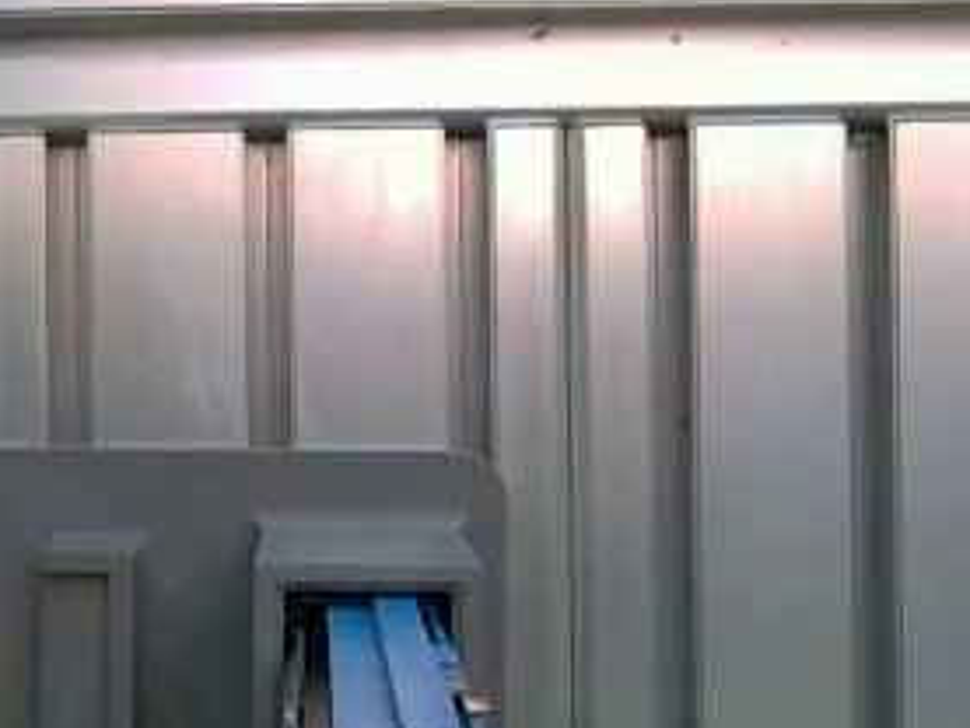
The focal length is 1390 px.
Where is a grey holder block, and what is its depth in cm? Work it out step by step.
Location: (82, 568)
Opposite edges: (40, 696), (134, 696)
Apparent size = 134 − 40 = 94 px
Physical size ≈ 1.8 cm
Depth = focal length × physical size / apparent size = 1390 × 1.8 / 94 = 26.6 cm
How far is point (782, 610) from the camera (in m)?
0.274
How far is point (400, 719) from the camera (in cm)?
17.4
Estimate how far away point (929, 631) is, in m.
0.274
